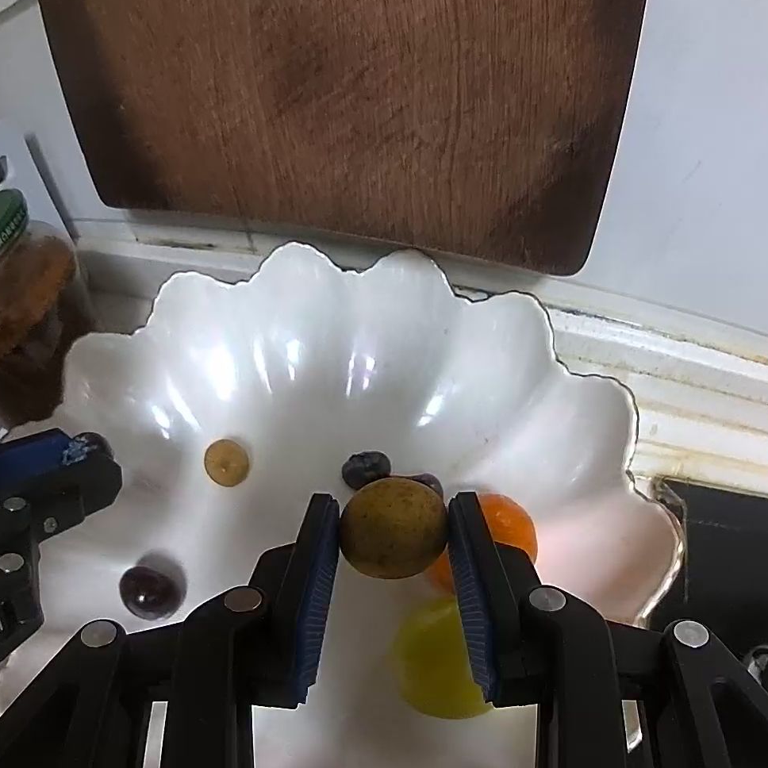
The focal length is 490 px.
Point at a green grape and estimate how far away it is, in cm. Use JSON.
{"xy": [438, 659], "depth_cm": 14.5}
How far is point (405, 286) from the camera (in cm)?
24.1
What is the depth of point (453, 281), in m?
0.254
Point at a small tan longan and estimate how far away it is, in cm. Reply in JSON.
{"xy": [228, 462], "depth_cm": 22.1}
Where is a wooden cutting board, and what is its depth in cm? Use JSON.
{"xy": [347, 36], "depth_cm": 14.1}
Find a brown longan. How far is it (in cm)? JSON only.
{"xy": [394, 526], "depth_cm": 10.9}
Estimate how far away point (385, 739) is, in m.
0.156
